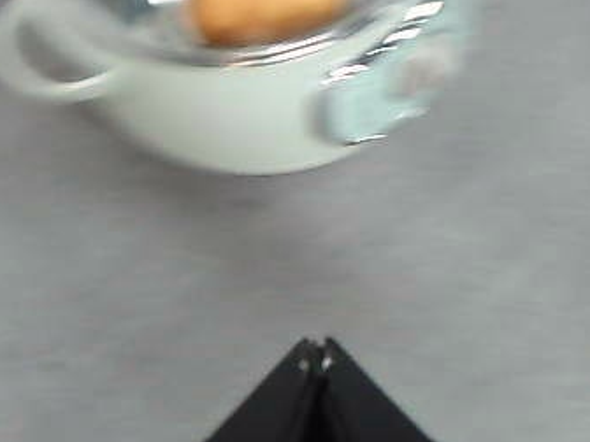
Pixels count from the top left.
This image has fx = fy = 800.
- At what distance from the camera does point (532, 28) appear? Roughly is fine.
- About 20 in
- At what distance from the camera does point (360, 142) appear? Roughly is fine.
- About 18 in
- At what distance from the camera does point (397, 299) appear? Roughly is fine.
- About 18 in
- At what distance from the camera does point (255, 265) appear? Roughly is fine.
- About 19 in
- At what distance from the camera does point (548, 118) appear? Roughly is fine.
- About 19 in
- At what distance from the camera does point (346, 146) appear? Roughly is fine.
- About 18 in
